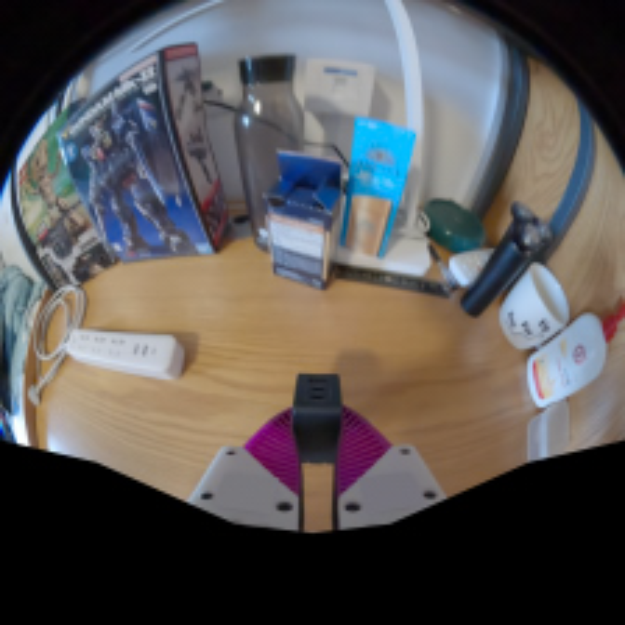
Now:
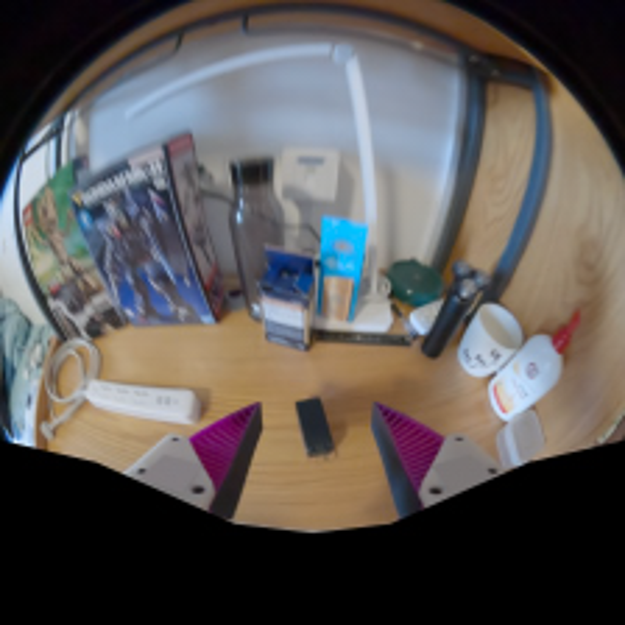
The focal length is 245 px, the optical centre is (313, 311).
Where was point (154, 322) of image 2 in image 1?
[144, 255]
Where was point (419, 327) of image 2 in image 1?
[460, 277]
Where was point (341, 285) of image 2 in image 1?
[375, 208]
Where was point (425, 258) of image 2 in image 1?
[464, 202]
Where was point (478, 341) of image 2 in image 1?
[527, 305]
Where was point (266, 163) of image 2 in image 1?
[285, 59]
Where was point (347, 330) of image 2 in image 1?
[375, 269]
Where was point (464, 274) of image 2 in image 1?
[526, 218]
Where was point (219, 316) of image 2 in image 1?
[218, 245]
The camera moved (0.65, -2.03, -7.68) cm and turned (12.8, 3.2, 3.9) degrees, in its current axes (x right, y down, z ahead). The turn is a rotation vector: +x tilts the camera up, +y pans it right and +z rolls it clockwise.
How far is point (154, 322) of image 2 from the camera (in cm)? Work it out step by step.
In image 1: (144, 255)
Lens distortion: too large to triangulate
Depth by eye ≈ 37.3 cm
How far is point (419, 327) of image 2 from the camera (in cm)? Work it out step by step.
In image 1: (460, 277)
Lens distortion: too large to triangulate
Depth by eye ≈ 37.6 cm
